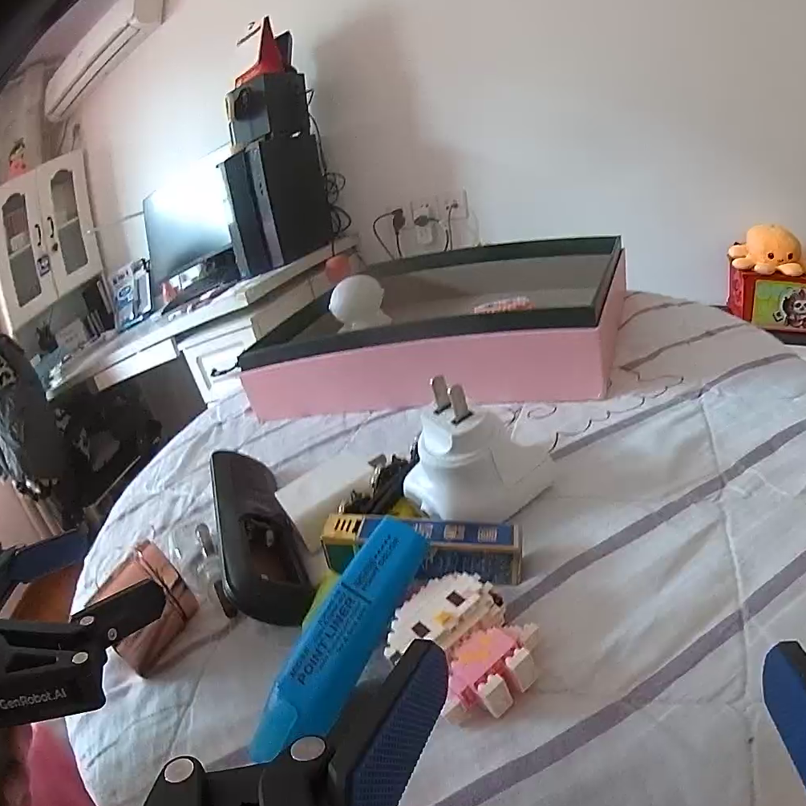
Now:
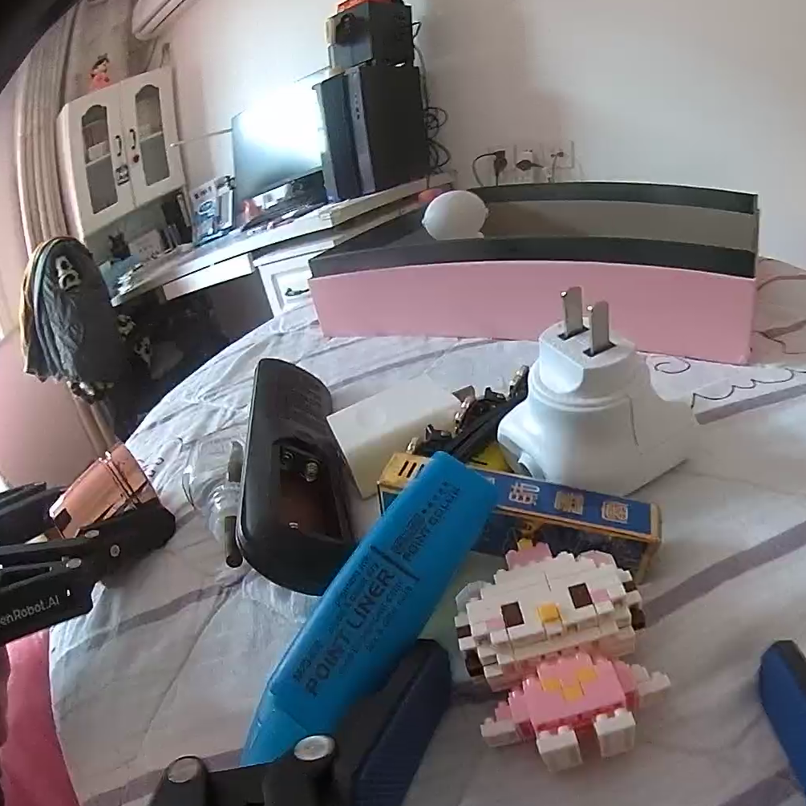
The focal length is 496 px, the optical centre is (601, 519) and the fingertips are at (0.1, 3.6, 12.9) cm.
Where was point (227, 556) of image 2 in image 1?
[222, 609]
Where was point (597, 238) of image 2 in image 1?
[471, 314]
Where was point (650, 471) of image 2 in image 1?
[520, 500]
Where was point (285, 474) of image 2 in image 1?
[251, 542]
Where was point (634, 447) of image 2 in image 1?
[501, 485]
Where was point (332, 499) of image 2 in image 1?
[289, 556]
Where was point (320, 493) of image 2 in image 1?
[278, 553]
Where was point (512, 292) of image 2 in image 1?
[408, 367]
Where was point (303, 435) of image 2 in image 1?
[259, 510]
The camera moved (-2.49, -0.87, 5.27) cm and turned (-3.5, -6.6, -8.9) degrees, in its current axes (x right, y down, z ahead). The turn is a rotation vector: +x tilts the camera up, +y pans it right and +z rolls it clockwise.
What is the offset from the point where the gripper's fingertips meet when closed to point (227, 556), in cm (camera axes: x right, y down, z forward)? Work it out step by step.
In image 1: (222, 609)
Lens distortion: too large to triangulate
Depth: about 13.6 cm
Right of the camera: about -13.1 cm
Down from the camera: about 1.3 cm
Offset = (right, down, depth) - fingertips = (-13.1, 1.3, 13.6) - (0.1, 3.6, 12.9) = (-13.2, -2.3, 0.7) cm
Between the fingers? no
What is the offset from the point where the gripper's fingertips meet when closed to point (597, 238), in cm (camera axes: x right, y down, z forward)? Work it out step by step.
In image 1: (471, 314)
Lens distortion: too large to triangulate
Depth: about 20.8 cm
Right of the camera: about -0.2 cm
Down from the camera: about -13.4 cm
Offset = (right, down, depth) - fingertips = (-0.2, -13.4, 20.8) - (0.1, 3.6, 12.9) = (-0.3, -17.0, 7.9) cm
Between the fingers? no
